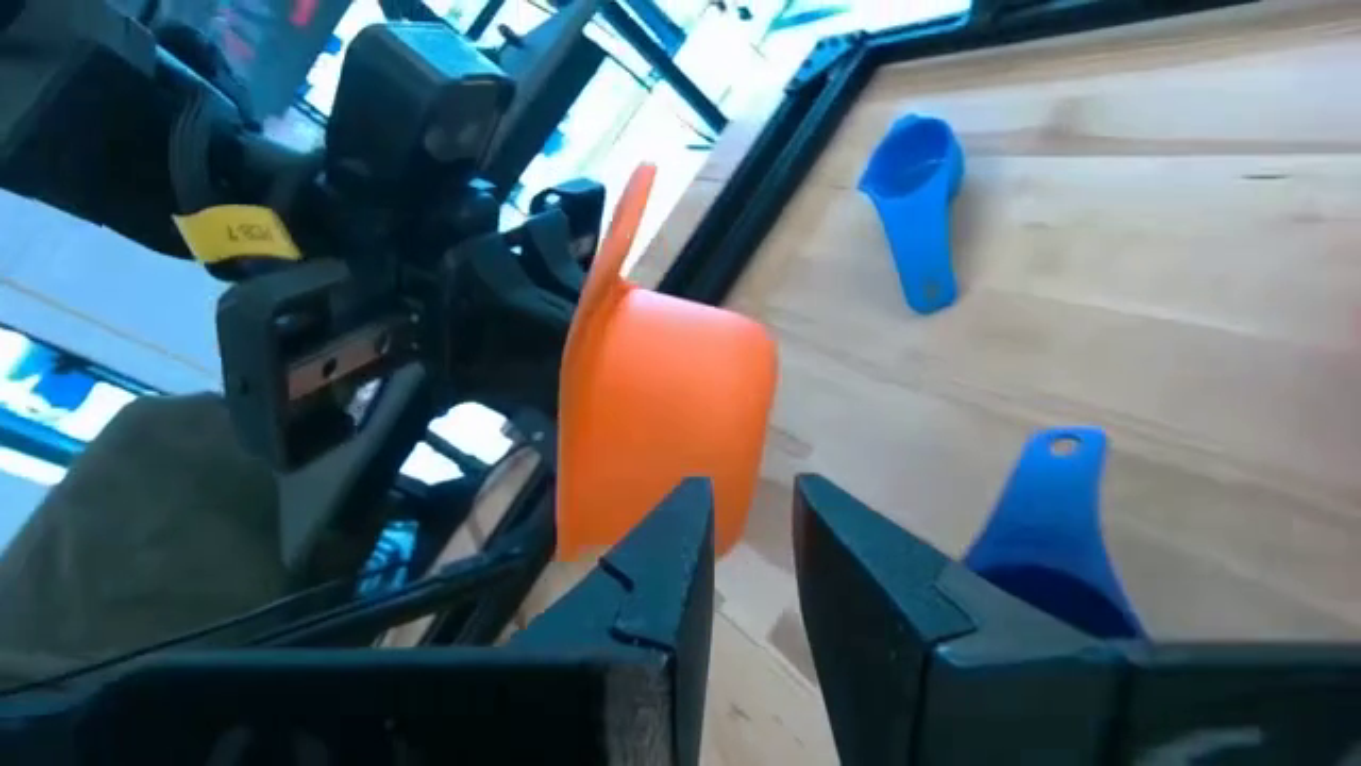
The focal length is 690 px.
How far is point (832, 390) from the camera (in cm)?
41.9
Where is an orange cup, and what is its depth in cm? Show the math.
Position in the image: (668, 360)
Edge pixels: (565, 361), (777, 366)
Span in pixels = √((777 − 565)² + (366 − 361)²) = 212 px
Real span ≈ 5.6 cm
Distance from the camera = focal length × real span / span in pixels = 690 × 5.6 / 212 = 18.2 cm
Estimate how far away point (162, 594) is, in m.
1.071
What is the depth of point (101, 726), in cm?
3.5
